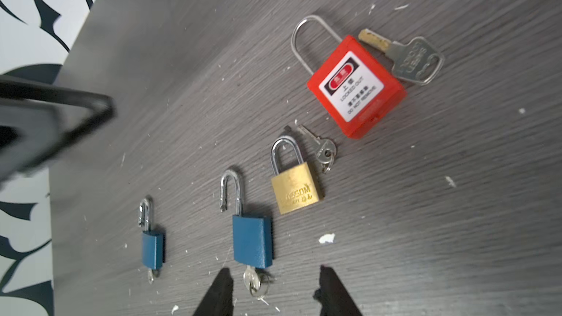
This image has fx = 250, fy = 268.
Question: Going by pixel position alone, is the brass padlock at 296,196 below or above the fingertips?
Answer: Above

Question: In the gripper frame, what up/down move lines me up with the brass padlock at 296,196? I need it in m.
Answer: Down 0.027 m

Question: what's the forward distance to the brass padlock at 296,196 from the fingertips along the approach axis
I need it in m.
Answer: 0.079 m

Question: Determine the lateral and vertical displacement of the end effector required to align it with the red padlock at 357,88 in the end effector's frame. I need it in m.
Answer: Right 0.048 m and up 0.048 m

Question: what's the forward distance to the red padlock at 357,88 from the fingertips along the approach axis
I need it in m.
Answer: 0.077 m

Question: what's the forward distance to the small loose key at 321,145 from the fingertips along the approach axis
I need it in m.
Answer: 0.092 m

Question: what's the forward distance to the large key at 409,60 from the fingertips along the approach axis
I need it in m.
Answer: 0.086 m

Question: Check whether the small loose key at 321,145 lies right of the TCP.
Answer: Yes

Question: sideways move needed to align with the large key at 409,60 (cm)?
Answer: Right 7.9 cm

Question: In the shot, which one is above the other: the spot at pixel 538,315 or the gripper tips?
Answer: The gripper tips

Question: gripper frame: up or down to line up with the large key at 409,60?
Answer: Up

